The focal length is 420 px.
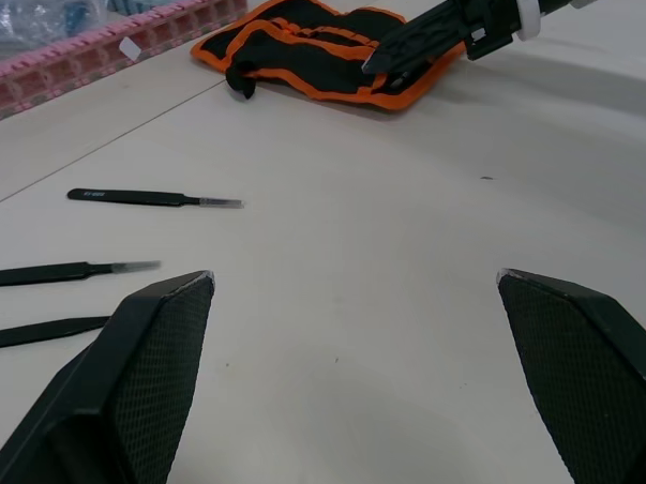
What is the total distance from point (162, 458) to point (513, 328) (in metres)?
0.08

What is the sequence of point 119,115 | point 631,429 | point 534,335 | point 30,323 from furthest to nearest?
point 119,115
point 30,323
point 534,335
point 631,429

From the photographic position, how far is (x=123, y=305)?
0.239 feet

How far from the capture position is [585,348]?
70mm

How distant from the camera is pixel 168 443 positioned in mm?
74

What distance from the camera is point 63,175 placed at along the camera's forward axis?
10.57 inches

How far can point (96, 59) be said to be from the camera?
357 mm

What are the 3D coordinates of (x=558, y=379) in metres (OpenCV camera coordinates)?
(0.044, 0.025, 0.078)

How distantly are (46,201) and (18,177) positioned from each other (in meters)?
0.04

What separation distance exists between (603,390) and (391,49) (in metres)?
0.29

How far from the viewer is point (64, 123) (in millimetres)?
315

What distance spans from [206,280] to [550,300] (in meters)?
0.07

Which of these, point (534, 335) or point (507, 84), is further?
point (507, 84)

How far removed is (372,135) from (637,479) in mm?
245

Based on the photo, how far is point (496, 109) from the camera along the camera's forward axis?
0.976ft

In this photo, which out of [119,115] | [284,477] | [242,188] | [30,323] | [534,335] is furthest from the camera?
[119,115]

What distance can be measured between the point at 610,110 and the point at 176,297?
331mm

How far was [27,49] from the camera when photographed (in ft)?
1.26

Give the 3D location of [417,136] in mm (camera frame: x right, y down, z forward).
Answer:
(62, -70, 278)

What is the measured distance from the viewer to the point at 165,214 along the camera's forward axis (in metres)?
0.24

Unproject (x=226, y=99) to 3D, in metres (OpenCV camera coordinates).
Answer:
(-0.076, -0.112, 0.330)

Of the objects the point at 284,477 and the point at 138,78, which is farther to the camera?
the point at 138,78
